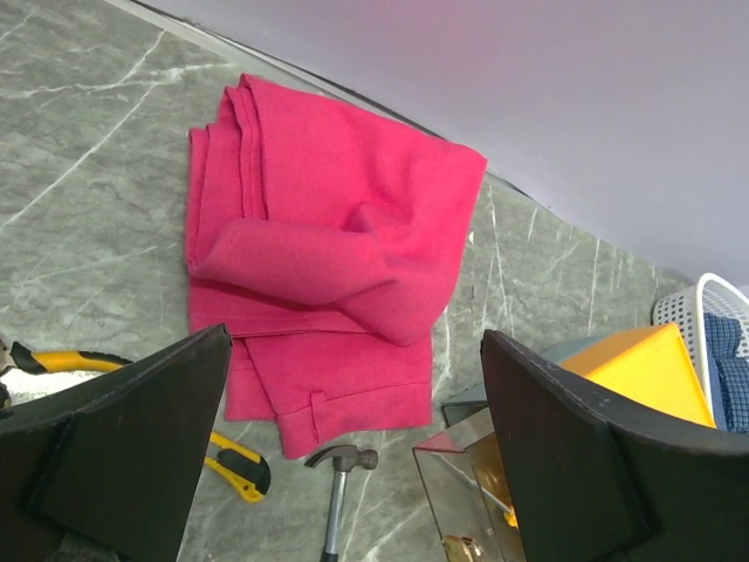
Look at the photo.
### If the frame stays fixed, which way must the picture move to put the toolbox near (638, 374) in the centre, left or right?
left

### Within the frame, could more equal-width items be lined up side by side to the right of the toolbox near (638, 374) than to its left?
no

